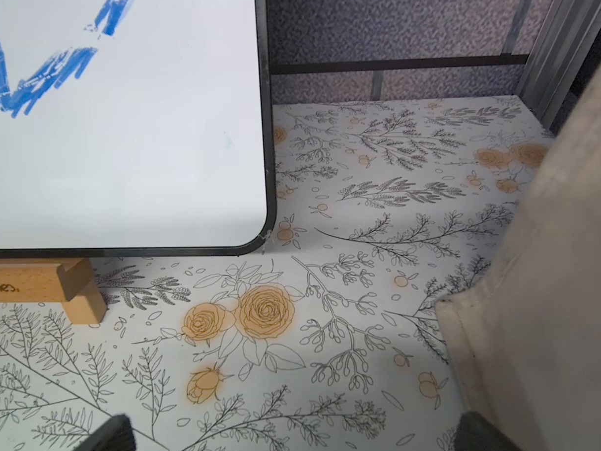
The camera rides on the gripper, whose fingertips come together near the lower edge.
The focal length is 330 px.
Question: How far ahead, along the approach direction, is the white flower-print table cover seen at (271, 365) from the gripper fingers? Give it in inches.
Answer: 3.3

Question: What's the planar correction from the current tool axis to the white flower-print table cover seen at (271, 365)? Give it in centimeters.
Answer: left 1.3, down 6.2

